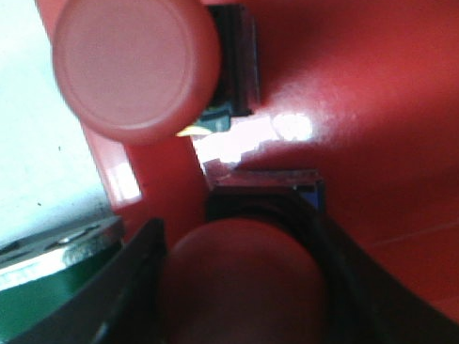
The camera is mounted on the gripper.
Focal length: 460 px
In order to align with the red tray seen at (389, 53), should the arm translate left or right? Right.
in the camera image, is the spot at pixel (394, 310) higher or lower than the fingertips Lower.
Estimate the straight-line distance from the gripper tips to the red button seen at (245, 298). Roughly 2.9 centimetres.
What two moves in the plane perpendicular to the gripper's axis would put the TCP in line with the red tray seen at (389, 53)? 4.9 centimetres right, then 3.9 centimetres up.
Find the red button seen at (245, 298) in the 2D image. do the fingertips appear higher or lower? Higher.
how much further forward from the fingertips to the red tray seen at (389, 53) Roughly 5.9 centimetres.
